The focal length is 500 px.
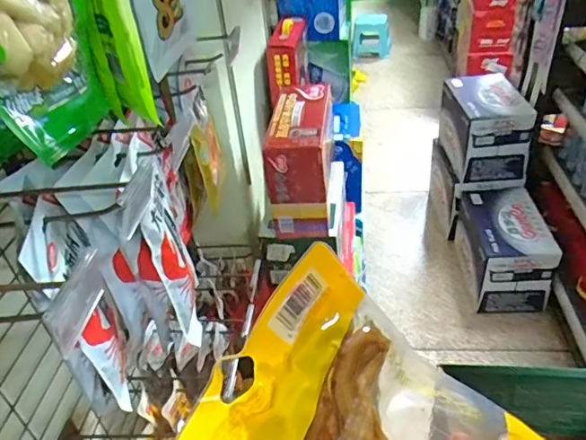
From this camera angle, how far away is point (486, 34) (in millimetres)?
2435

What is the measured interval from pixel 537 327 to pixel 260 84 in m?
1.227

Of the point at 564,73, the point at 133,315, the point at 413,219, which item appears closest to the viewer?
the point at 133,315

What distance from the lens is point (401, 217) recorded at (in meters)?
2.195

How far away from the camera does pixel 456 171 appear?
193.7cm

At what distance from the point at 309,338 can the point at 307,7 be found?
1.201m

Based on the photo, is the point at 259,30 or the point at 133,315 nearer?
the point at 133,315

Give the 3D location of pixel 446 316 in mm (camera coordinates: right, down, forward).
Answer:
(541, 340, 1767)

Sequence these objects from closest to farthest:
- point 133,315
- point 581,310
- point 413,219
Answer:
point 133,315
point 581,310
point 413,219

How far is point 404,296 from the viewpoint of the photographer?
1842 millimetres

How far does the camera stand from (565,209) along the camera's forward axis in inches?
72.42

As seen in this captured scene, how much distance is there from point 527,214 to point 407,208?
1.806ft

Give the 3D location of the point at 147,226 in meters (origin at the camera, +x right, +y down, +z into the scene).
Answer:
(-0.150, 0.007, 0.519)

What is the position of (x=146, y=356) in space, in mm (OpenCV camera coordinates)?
(-233, 218, 800)

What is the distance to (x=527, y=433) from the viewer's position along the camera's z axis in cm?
32.0

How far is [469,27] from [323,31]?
141.0cm

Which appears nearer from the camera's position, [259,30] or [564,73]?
[259,30]

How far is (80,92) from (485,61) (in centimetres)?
249.7

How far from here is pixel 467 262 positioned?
6.043ft

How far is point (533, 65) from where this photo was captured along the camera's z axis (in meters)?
1.737

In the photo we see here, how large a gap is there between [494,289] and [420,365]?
150.7cm

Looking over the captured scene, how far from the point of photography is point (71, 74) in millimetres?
380

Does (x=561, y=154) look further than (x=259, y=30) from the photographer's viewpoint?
Yes
